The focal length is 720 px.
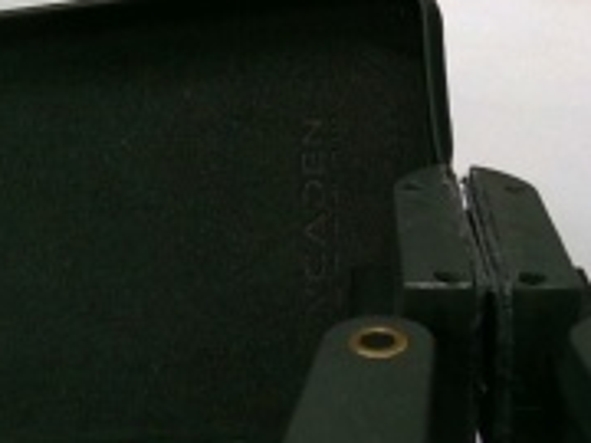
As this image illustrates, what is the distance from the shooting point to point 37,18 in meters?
0.120

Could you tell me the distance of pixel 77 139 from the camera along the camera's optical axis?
116 millimetres

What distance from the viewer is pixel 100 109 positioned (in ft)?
0.381

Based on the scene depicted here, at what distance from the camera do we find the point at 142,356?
102 millimetres

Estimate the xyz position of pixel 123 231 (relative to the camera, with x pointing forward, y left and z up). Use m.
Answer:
(0.108, 0.024, -0.001)

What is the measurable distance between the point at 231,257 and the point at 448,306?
0.038 meters

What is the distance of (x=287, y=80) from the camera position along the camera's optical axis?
10.5 centimetres

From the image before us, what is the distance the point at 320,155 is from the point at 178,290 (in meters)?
0.027

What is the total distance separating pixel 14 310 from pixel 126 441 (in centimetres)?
2.6

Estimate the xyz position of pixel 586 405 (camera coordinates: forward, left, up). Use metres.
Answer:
(0.062, -0.026, -0.017)

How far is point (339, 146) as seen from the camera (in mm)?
100

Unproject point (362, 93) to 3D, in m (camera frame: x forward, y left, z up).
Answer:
(0.101, -0.010, 0.018)

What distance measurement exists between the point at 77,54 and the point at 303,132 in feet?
0.142

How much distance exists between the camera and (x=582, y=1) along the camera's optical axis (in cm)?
33.6

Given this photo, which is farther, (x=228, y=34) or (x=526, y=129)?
(x=526, y=129)

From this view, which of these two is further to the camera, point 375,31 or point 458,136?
point 458,136

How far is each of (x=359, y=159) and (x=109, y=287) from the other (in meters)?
0.040

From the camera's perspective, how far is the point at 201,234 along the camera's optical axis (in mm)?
104

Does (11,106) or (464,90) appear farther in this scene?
(464,90)

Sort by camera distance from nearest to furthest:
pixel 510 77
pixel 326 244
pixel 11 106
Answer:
pixel 326 244 < pixel 11 106 < pixel 510 77

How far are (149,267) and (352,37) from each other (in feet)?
0.144

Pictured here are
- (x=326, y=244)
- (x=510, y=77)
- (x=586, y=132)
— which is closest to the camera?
(x=326, y=244)

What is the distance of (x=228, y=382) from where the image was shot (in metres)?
0.098
